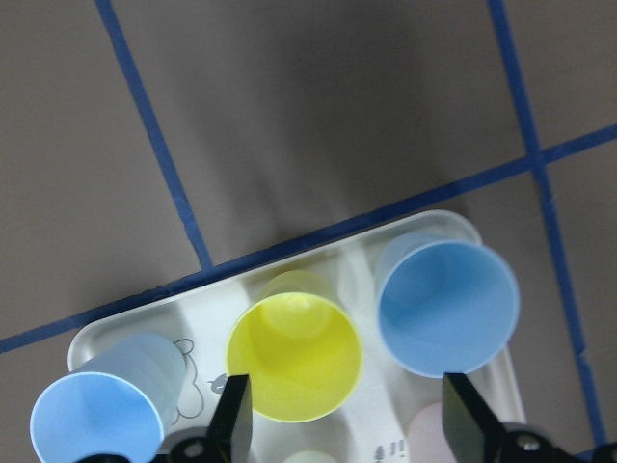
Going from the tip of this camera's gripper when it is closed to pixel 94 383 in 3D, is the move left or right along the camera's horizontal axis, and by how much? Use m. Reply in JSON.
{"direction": "left", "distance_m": 0.143}

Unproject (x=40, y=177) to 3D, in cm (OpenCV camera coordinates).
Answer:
(-18.9, -3.9, 31.2)

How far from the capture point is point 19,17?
0.29 meters

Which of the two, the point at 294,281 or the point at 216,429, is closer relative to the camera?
the point at 216,429

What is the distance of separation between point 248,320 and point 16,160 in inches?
7.75

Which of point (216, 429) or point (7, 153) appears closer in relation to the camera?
point (216, 429)

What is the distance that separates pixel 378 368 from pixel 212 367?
4.80 inches

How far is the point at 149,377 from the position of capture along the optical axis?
0.26 m

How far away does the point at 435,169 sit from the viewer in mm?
311

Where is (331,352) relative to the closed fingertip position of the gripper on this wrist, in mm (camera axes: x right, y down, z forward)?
(0, 19, 125)

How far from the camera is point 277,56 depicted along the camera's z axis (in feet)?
0.97

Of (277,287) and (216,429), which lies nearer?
(216,429)

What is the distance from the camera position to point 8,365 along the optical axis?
0.34m

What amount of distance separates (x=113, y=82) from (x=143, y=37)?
3.6cm

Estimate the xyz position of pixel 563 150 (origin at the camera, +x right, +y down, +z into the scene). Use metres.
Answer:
(0.174, -0.057, 0.309)

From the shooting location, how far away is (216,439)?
0.11 metres

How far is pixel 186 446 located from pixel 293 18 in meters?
0.27

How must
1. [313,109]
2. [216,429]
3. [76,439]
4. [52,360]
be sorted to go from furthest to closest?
[52,360] > [313,109] > [76,439] > [216,429]

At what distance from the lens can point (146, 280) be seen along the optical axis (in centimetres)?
32.5

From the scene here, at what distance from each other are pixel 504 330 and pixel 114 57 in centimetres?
29.6

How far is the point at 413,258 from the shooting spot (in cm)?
31.2

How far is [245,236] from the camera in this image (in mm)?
319

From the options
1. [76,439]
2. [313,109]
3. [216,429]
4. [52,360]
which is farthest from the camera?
[52,360]

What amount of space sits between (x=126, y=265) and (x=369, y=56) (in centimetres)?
22.4

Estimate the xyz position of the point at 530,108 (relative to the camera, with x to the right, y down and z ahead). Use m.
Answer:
(0.149, -0.085, 0.304)

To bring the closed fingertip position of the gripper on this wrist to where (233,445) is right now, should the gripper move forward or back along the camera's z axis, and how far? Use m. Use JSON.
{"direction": "back", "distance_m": 0.040}

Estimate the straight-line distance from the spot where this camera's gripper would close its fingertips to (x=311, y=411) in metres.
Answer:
0.10
